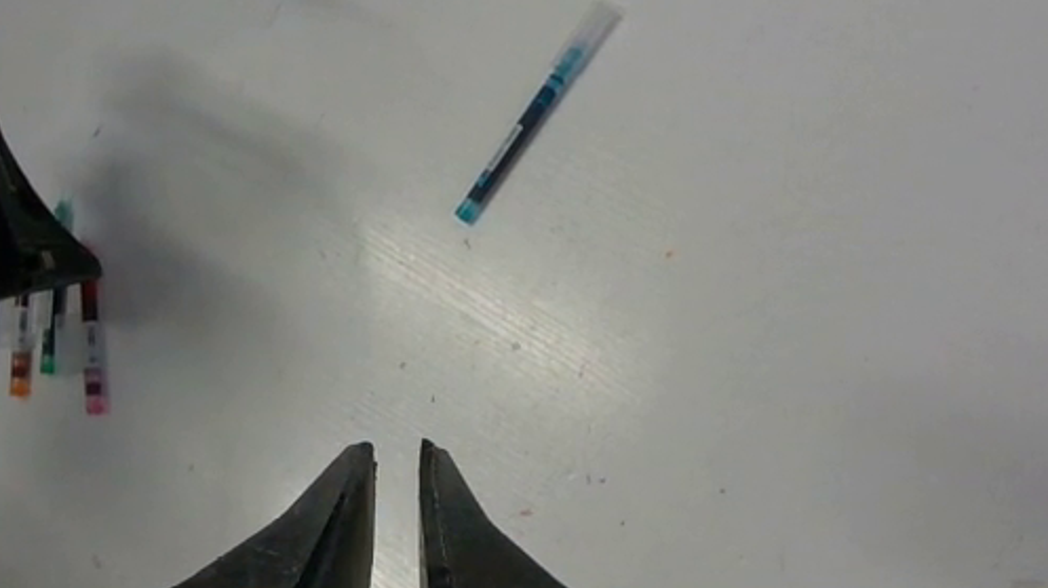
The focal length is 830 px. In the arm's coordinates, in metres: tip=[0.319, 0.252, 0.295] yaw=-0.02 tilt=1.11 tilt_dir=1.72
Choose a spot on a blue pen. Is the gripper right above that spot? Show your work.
Blue pen: pixel (587, 38)
Where the gripper would land: (603, 511)
Error right in the picture ≈ 0.002 m
Error up in the picture ≈ 0.257 m
Picture right, in the arm's axes = (cos(yaw), sin(yaw)) = (cos(-0.02), sin(-0.02)) = (1.000, -0.020)
Picture up, in the arm's axes = (-sin(yaw), cos(yaw)) = (0.020, 1.000)
Move = error right × picture right + error up × picture up = 0.002 × (1.000, -0.020) + 0.257 × (0.020, 1.000) = (0.007, 0.257) m
New position = tip + move = (0.319, 0.252) + (0.007, 0.257) = (0.326, 0.509) m
Length of the move = √(0.007² + 0.257²) = 0.257 m
Lined up (within 0.02 m)? 0.257 ≥ 0.02, so no
